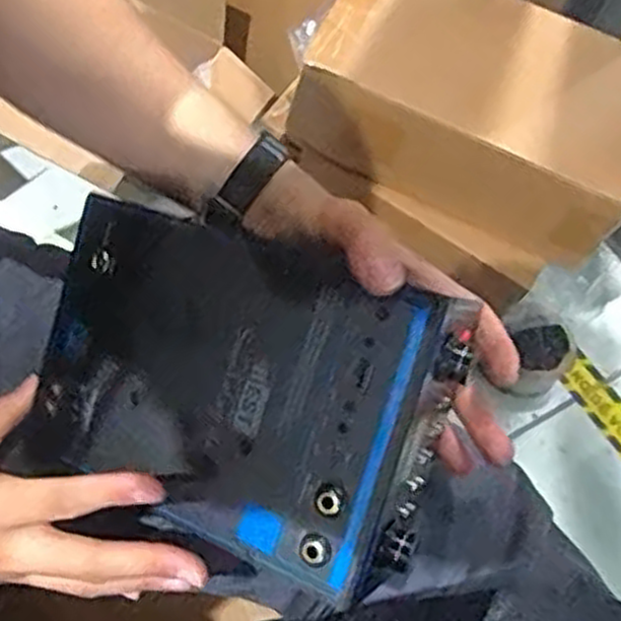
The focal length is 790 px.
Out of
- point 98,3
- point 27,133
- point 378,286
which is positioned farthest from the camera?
point 27,133

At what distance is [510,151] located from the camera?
66.4 centimetres

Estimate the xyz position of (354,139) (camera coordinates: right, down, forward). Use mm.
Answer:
(37, -150, 704)

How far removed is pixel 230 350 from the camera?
0.403 metres

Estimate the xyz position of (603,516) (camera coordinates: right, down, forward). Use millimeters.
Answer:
(294, 210, 855)

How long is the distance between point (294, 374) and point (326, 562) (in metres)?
0.089

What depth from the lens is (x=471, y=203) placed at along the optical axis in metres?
0.710

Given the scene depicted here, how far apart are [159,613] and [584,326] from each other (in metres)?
0.569

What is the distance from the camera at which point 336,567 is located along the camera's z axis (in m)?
0.377

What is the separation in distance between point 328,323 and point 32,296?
8.18 inches

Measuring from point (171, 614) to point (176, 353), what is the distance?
17.02 inches

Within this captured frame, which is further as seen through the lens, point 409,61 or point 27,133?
point 27,133

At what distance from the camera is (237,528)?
1.287 ft

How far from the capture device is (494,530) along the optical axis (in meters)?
0.488

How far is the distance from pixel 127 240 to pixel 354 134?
1.072 ft

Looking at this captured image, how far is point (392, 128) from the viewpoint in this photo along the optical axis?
676 millimetres

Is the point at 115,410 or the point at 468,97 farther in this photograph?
the point at 468,97

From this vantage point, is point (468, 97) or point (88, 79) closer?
point (88, 79)

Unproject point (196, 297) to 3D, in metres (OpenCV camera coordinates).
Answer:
(-0.060, -0.007, 0.411)

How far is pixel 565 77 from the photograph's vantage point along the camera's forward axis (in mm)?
713

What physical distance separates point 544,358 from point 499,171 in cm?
28.1

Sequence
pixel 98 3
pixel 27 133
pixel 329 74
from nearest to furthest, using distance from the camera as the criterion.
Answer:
pixel 98 3, pixel 329 74, pixel 27 133

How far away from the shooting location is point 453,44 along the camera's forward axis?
2.262ft
